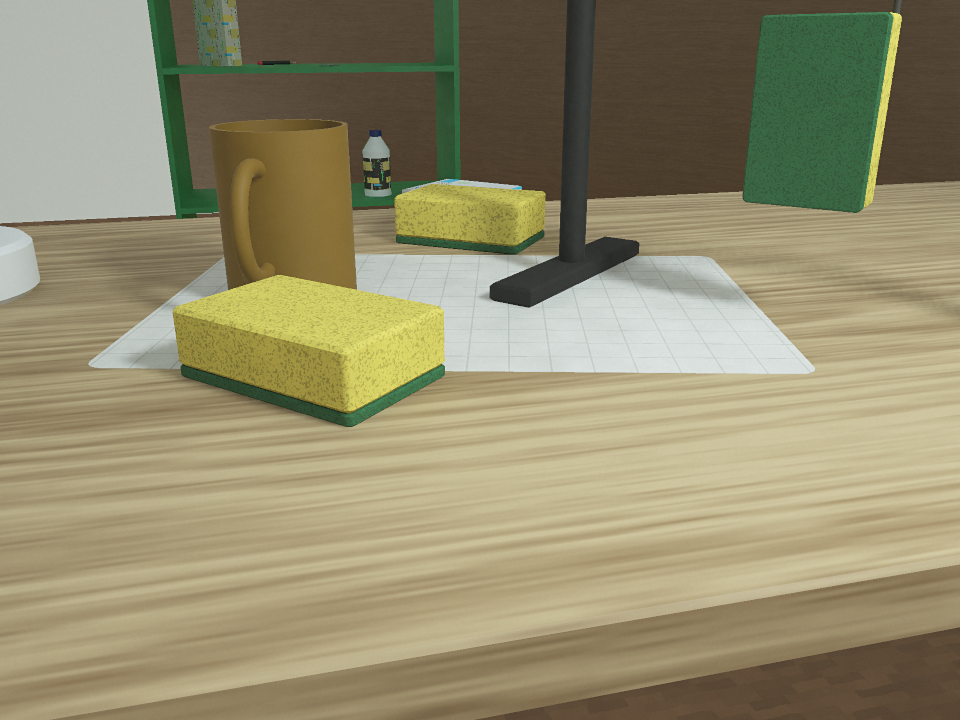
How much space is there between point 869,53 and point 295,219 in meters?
0.318

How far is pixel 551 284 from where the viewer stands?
52.4 cm

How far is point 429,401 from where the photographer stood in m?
0.379

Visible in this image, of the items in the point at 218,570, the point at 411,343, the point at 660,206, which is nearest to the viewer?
the point at 218,570

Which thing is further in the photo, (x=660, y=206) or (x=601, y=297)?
(x=660, y=206)

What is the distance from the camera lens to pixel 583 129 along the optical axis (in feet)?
1.750

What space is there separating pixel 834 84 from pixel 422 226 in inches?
12.89

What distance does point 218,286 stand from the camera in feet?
1.825

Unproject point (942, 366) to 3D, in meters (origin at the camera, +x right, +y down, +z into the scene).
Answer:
(0.233, 0.003, 0.418)

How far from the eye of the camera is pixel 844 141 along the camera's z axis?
43.0 cm

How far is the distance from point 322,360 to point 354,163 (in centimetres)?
456.6

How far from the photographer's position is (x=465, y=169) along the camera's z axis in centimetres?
433.2

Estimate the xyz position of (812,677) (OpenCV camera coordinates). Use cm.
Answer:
(52.5, 50.1, 131.0)

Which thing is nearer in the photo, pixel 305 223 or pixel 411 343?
pixel 411 343

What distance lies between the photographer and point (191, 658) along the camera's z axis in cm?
22.2

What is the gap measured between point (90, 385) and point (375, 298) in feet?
0.467

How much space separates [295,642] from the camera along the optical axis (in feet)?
0.748

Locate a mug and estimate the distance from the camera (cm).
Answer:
(285,200), 47.9 cm
